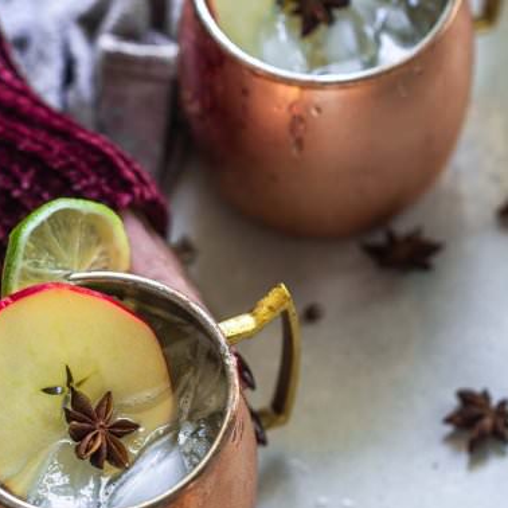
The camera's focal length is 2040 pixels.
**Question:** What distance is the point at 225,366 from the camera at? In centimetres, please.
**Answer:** 62.0 centimeters

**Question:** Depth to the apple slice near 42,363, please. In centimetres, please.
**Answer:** 61.9 centimeters

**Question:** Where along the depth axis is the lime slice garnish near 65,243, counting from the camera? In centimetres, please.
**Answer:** 65.4 centimeters

